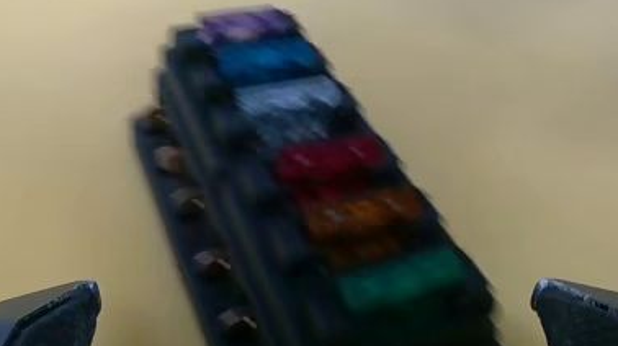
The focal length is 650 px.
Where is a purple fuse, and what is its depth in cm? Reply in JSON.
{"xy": [244, 23], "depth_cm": 15.5}
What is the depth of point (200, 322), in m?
0.134
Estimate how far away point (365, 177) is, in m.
0.124
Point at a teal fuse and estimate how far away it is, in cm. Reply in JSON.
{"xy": [396, 283], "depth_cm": 10.6}
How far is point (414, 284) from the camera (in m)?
0.106
